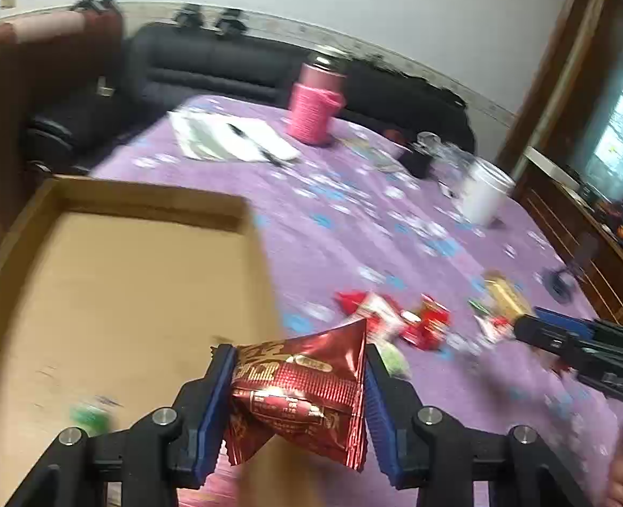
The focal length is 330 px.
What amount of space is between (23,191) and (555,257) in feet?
5.883

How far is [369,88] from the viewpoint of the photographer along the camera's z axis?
55.76 inches

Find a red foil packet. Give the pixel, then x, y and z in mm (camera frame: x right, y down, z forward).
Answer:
(300, 394), at (-3, 43, 94)

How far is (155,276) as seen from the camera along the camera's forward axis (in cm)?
24.9

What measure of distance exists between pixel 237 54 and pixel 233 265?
135.5 centimetres

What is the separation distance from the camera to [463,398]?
0.853 ft

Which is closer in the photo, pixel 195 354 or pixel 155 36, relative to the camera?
pixel 195 354

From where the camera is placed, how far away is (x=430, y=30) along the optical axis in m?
1.383

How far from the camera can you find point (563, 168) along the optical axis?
1.255 m

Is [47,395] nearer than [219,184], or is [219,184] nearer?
[47,395]

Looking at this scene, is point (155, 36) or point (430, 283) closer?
point (430, 283)

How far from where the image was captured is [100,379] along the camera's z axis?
0.545ft

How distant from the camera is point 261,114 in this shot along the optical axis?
63.5 cm

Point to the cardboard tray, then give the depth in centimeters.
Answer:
(32, 227), 20.0 centimeters

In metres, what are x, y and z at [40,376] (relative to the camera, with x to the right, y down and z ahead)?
(-0.173, 0.077, 0.147)

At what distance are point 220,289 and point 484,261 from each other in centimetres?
40.3

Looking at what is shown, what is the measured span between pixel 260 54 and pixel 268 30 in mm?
253

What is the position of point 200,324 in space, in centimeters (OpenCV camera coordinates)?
(-8.3, 5.2, 23.2)

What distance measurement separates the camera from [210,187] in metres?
0.378
